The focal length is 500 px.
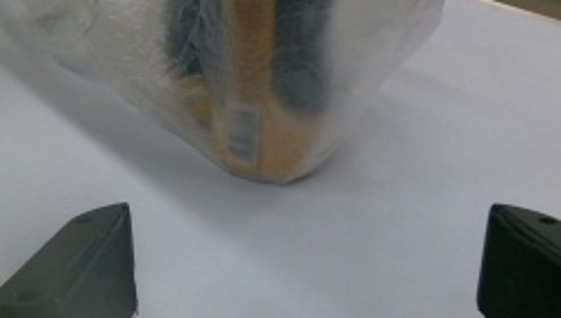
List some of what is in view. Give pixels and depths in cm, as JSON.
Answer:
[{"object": "orange label", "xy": [260, 67], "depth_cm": 21.1}]

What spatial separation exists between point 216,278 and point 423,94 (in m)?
0.199

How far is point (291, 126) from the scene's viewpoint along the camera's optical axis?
0.744 feet

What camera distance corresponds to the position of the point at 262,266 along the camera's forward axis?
20.6 centimetres

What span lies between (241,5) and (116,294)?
0.457ft

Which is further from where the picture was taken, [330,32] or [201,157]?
[201,157]

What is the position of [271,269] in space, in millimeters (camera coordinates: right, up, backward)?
(-4, -46, -204)

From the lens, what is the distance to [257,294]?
19.3 cm

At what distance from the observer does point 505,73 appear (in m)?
0.356

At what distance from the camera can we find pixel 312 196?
0.244m

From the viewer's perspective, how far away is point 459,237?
0.224 meters

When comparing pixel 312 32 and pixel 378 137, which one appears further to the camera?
pixel 378 137

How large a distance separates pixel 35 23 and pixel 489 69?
0.356 meters

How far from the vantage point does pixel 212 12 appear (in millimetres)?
210

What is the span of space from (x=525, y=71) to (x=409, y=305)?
0.238 meters

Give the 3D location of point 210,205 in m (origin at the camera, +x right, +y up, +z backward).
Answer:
(-0.034, -0.023, -0.236)

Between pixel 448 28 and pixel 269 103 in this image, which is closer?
pixel 269 103

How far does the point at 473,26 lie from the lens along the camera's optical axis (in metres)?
0.422
